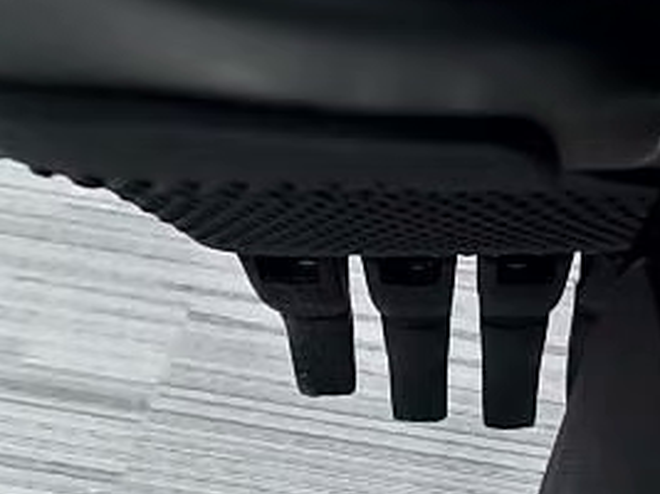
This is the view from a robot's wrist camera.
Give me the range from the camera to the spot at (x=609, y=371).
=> It's about 6.6 cm away.
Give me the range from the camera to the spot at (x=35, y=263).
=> It's about 73.1 cm away.
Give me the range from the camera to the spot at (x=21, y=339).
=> It's about 68.4 cm away.
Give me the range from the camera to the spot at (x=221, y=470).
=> It's about 59.2 cm away.
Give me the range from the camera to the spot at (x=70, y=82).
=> It's about 6.4 cm away.
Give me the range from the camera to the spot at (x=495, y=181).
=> It's about 6.9 cm away.
